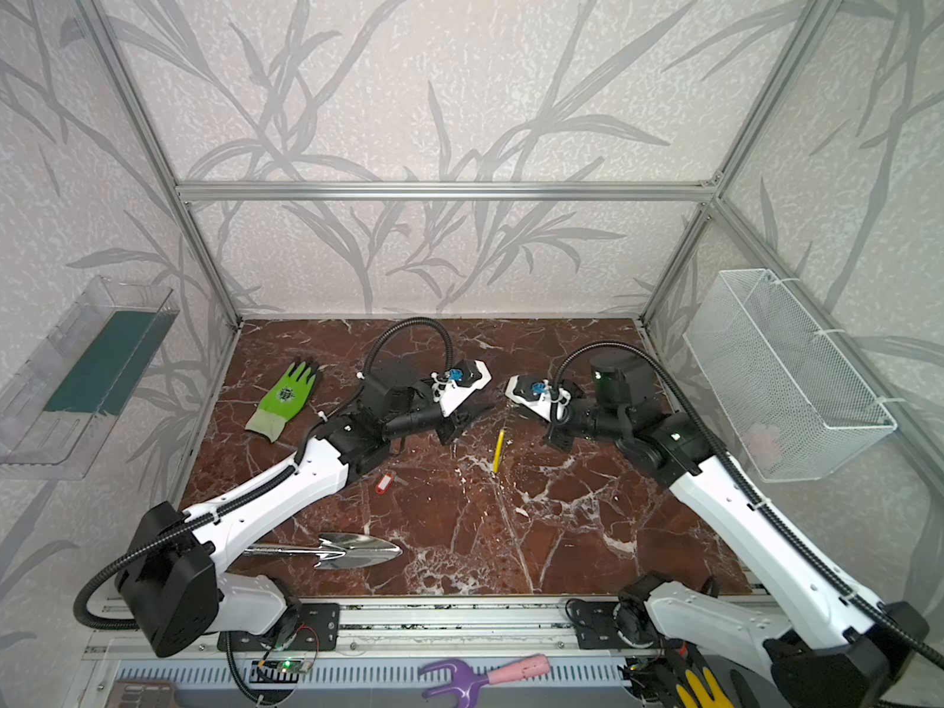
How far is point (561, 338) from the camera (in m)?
1.201
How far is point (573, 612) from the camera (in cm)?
76.4
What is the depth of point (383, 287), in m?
1.202
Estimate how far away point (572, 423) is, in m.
0.620
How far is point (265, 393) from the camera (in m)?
1.062
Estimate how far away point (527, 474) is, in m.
0.940
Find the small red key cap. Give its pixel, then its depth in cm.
(387, 480), 92.6 cm
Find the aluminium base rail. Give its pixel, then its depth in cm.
(393, 628), 76.6 cm
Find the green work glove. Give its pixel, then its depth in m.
(286, 399), 1.048 m
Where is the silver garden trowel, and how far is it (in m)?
(333, 551), 0.837 m
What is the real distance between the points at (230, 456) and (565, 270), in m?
0.953
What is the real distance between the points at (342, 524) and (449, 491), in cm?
22.8
